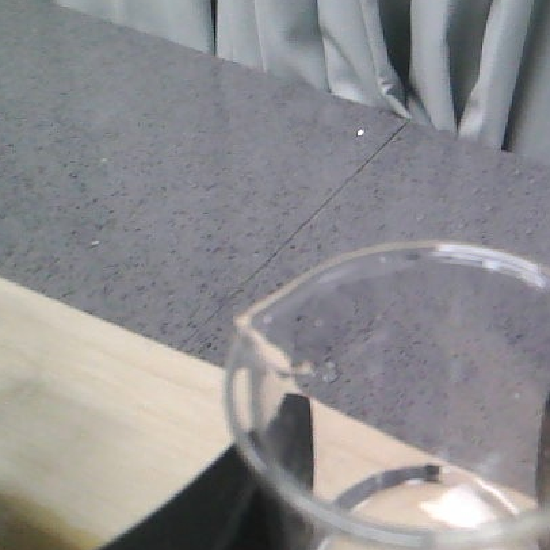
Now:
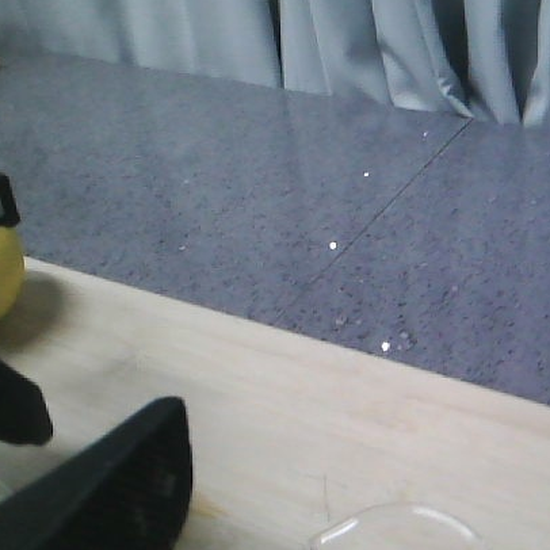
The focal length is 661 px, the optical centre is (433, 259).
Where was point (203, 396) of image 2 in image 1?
[109, 428]
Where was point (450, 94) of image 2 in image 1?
[389, 93]
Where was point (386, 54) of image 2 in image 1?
[327, 41]
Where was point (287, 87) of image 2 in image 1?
[220, 55]
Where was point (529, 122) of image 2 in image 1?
[464, 133]
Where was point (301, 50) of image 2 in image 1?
[238, 22]
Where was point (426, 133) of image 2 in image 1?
[361, 132]
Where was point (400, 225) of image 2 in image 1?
[326, 238]
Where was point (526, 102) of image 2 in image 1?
[463, 112]
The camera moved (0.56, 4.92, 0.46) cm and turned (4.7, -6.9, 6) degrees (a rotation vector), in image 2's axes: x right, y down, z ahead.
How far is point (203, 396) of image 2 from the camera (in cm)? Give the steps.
Same point in image 1: (109, 428)
Lens distortion: small
With the camera's turn undone = (109, 428) rotated by (-4.7, 6.9, -6) degrees = (217, 506)
Disparity in y = 506 - 396 = 110 px
Pixels from centre = 506 - 259 = 247 px
Depth = (focal length × move down - pixels from centre × move ahead) / disparity = (661 × 4.92 - 247 × 0.46) / 110 = (3252.12 - 113.62) / 110 = 3138.5 / 110 = 28.5 cm
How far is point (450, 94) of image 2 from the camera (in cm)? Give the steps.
Same point in image 1: (389, 93)
Lens distortion: small
With the camera's turn undone = (389, 93) rotated by (-4.7, 6.9, -6) degrees = (455, 151)
Disparity in y = 151 - 94 = 57 px
Pixels from centre = 151 - 259 = -108 px
Depth = (focal length × move down - pixels from centre × move ahead) / disparity = (661 × 4.92 - (-108) × 0.46) / 57 = (3252.12 - (-49.68)) / 57 = 3301.8 / 57 = 57.9 cm
